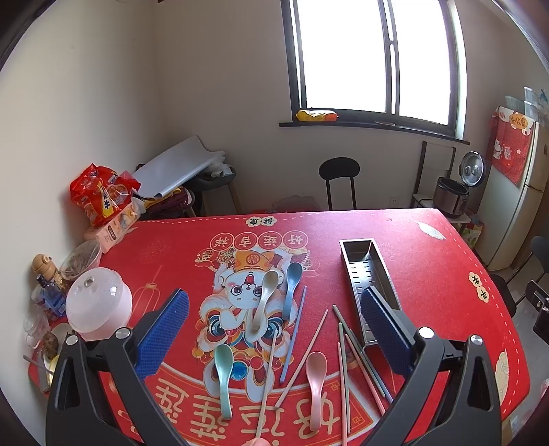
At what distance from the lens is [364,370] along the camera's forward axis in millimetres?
289

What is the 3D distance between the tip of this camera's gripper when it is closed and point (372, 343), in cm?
28.9

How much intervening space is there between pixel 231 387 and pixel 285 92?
1351 millimetres

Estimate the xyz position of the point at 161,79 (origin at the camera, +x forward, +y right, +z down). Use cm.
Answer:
(98.7, -72.8, -97.5)

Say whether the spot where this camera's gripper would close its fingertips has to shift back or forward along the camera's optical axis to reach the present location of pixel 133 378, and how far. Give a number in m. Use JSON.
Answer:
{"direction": "back", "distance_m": 0.087}

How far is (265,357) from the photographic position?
33.8 cm

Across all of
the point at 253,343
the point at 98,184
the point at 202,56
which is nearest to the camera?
the point at 253,343

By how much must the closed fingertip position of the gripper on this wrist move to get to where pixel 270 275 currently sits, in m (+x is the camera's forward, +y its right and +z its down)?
(0.350, -0.004, 0.074)

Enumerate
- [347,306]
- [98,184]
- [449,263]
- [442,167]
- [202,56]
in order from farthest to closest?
[442,167]
[202,56]
[98,184]
[449,263]
[347,306]

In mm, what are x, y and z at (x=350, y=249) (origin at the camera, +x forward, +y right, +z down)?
(528, 203, 55)

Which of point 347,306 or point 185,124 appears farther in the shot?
point 185,124

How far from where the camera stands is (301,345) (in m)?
0.352

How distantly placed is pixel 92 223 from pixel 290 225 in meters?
0.730

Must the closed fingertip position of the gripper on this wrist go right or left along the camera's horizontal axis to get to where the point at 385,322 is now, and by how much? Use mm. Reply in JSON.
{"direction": "right", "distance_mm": 53}

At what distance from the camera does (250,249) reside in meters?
0.588

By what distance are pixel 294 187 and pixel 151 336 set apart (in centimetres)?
139.4

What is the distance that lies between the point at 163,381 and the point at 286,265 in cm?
40.0

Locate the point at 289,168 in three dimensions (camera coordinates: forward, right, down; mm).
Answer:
(1339, 110, -388)

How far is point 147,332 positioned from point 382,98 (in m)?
1.639

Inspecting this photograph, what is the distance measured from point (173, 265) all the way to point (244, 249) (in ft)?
0.698

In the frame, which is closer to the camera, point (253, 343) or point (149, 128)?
point (253, 343)

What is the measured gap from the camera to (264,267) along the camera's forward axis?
52.7 centimetres

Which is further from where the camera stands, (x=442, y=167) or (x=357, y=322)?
(x=442, y=167)

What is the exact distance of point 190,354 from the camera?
13.54 inches

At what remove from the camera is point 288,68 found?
989 mm

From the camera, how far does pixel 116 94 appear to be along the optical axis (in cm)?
68.8

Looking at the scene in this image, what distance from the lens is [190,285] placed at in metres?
0.493
